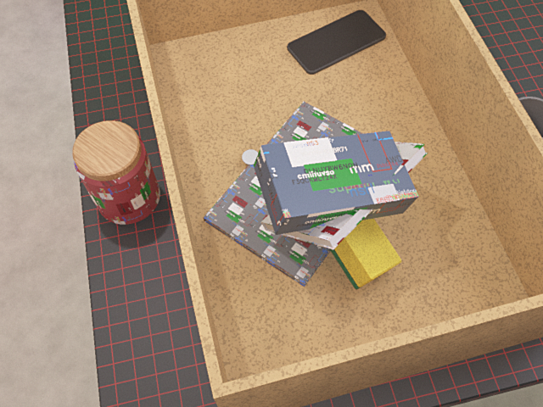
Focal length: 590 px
Prompt: Between the jar located at (116, 171) and the coin located at (249, 157), which is nearer the lens? Answer in JSON.
Response: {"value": "jar"}

Prompt: Between the point at (387, 323) and the phone located at (336, 41), which is nearer the lens? Answer in JSON.
Response: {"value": "point at (387, 323)"}

Prompt: Between the box located at (332, 180) and the point at (36, 244), which is nearer the lens? Answer in JSON.
Response: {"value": "box located at (332, 180)"}

Prompt: Between the point at (524, 227) and the point at (495, 400), which is nearer the lens? Answer in JSON.
Response: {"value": "point at (524, 227)"}

Prompt: Now find how far the jar located at (116, 171) is from the phone located at (336, 41). Use cm. Answer in JSON.
Response: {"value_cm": 42.7}

Prompt: How far does the camera sit from the point at (257, 171) (cm)? Answer in JSON.
Response: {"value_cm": 66.6}

Prompt: Estimate the camera's range to the point at (457, 356). Use cm. Answer in JSON.
Response: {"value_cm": 65.7}

Prompt: What is the distance between the camera and the point at (467, 36) (cm)? Answer in JSON.
Response: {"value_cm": 71.3}

